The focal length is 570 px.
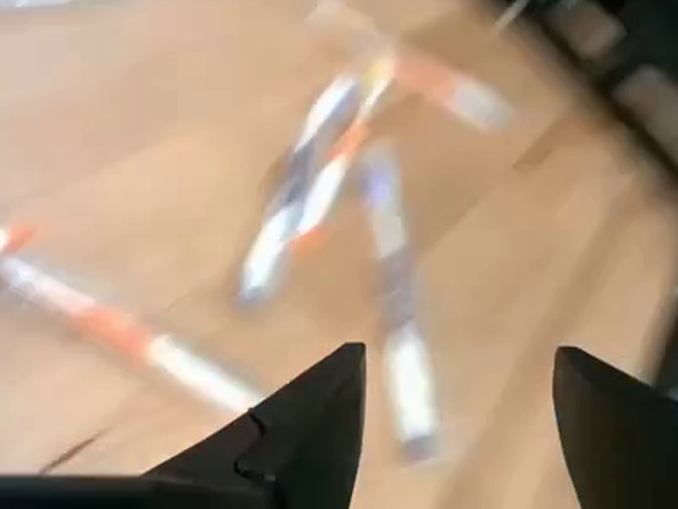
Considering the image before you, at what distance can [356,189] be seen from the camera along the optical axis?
36.2 centimetres

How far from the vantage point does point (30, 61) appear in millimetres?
304

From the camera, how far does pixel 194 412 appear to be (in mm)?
254

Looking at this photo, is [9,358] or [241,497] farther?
[9,358]

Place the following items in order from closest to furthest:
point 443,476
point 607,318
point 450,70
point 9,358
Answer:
1. point 9,358
2. point 443,476
3. point 607,318
4. point 450,70

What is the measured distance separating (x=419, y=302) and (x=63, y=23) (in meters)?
0.249

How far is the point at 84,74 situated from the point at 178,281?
0.126 metres

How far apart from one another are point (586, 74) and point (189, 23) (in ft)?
1.381

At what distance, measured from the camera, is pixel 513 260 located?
39.9cm

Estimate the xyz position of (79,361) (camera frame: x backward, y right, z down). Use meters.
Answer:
(-0.245, -0.106, 0.045)

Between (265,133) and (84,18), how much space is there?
0.113 metres

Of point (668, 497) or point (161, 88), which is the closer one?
point (668, 497)

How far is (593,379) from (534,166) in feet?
1.380

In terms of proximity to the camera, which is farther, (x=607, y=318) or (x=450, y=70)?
(x=450, y=70)

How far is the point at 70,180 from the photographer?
28.2cm

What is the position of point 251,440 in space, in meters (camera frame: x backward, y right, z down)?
(-0.069, -0.010, 0.022)

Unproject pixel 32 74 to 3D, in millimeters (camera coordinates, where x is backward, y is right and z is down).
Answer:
(-301, -151, -89)

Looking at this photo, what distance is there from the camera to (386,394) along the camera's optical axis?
0.301 meters

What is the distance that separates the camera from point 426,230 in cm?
37.3

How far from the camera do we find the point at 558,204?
0.462 m

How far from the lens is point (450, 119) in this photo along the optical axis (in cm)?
44.5

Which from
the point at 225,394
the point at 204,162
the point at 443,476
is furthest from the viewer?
the point at 204,162

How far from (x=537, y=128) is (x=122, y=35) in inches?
13.66
